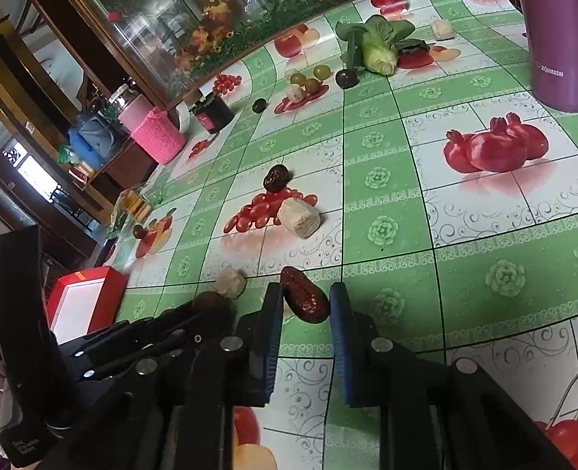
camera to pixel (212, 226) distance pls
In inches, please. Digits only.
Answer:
11.0
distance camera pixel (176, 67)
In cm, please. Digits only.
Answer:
119.1
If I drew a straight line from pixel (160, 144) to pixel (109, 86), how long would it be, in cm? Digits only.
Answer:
126.1
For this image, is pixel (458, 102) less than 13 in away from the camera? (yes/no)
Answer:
Yes
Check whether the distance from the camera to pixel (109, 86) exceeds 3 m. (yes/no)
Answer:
No
